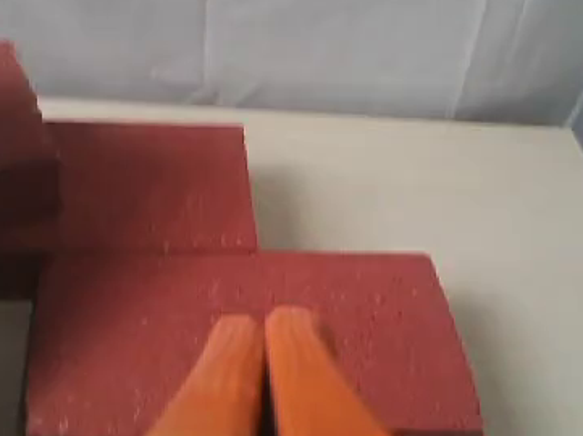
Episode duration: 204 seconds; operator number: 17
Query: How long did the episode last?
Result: The episode lasted 204 seconds.
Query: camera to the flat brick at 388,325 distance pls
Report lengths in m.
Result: around 0.454 m
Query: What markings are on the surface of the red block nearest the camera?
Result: Small pale specks
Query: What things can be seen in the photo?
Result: Red blocks, orange gripper fingers, a pale tabletop, a grey-white curtain
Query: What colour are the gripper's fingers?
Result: Orange
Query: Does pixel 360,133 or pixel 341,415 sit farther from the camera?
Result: pixel 360,133
